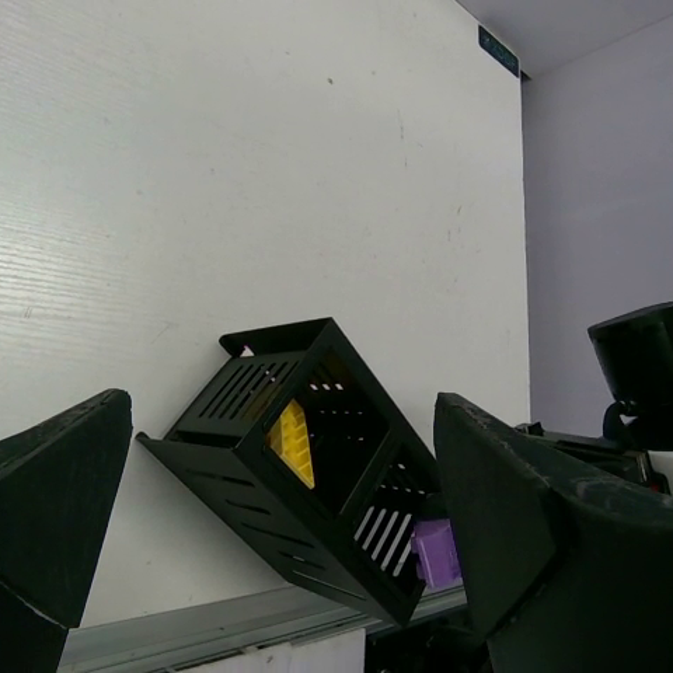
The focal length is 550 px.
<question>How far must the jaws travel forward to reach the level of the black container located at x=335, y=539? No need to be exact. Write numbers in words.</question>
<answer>thirty-seven millimetres</answer>
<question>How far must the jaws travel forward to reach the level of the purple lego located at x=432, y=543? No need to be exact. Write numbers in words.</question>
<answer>forty-seven millimetres</answer>
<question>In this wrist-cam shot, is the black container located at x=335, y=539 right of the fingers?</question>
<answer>yes</answer>
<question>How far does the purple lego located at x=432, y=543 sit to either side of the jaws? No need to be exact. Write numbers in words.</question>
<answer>right ninety-four millimetres</answer>
